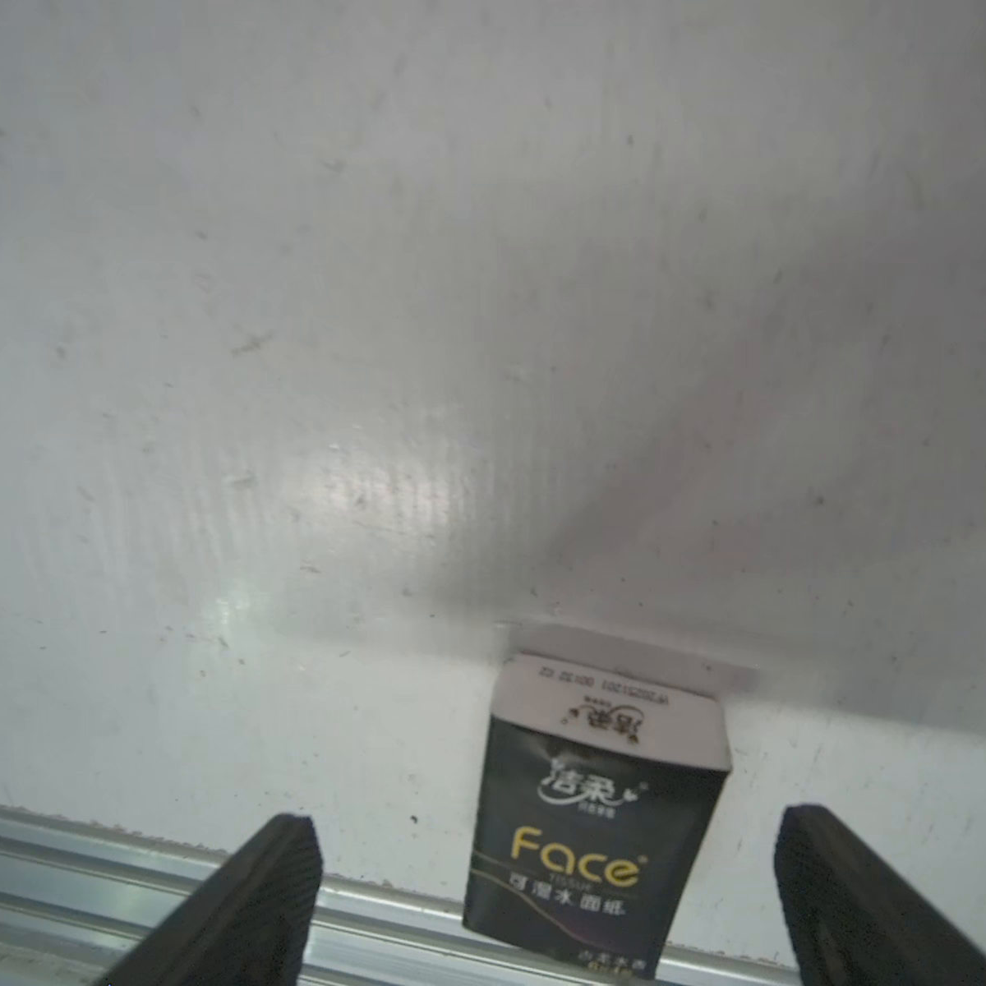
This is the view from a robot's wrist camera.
Q: Distance of the black packet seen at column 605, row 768 from the gripper fingertips?
[A] 2 cm
[B] 4 cm
A: A
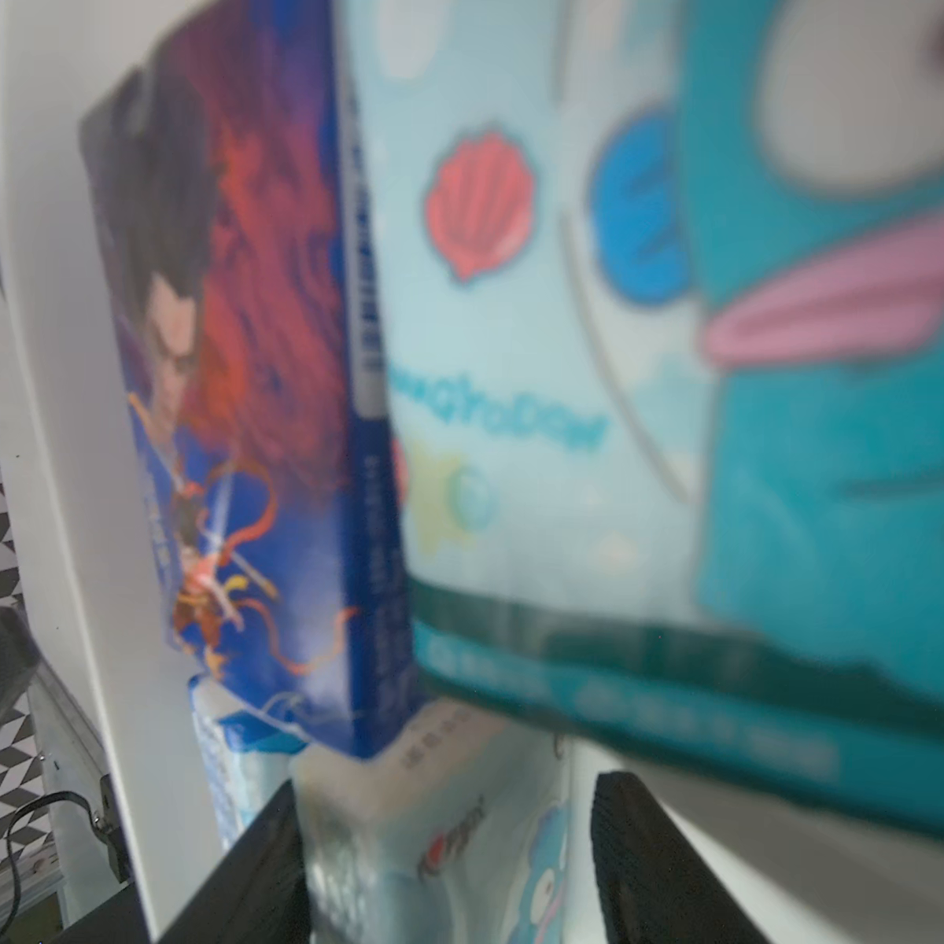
Q: Distance of the blue cartoon packet seen at column 215, row 139 from the gripper fingertips?
[A] 17 cm
[B] 10 cm
A: B
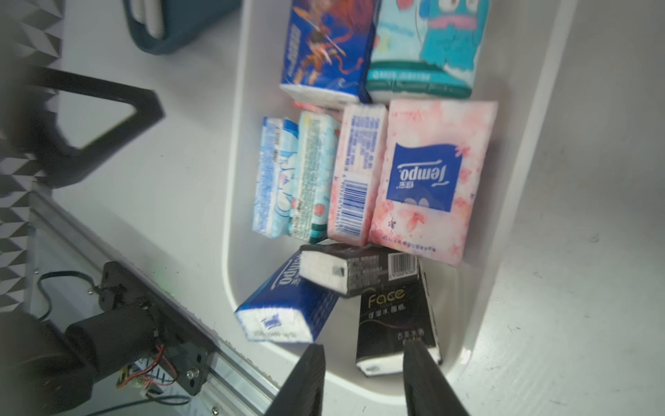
Q: Distance of the tissue packet seen at column 285, row 312 from the gripper fingertips?
[A] 5 cm
[B] 1 cm
[C] 9 cm
[D] 2 cm
A: A
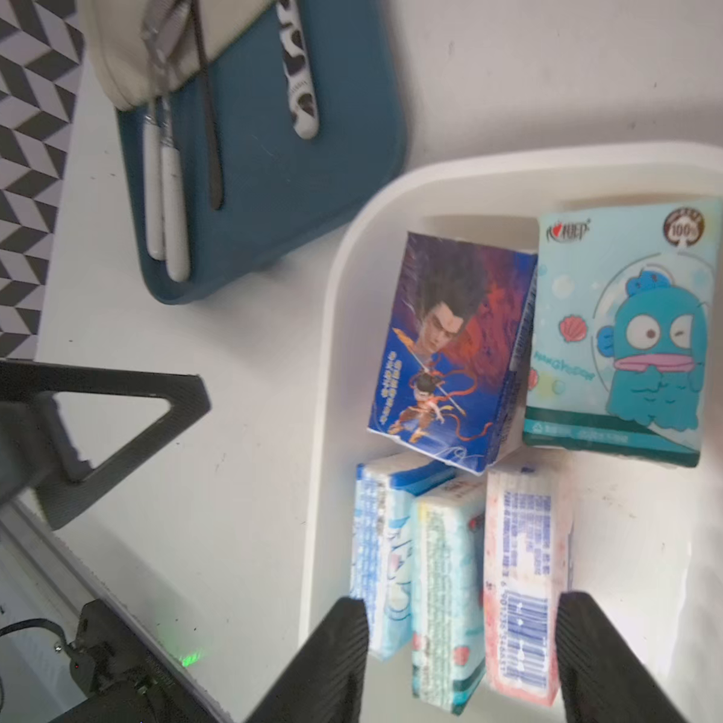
Q: Distance of the white storage box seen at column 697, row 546 from the gripper fingertips?
[A] 13 cm
[B] 22 cm
A: A
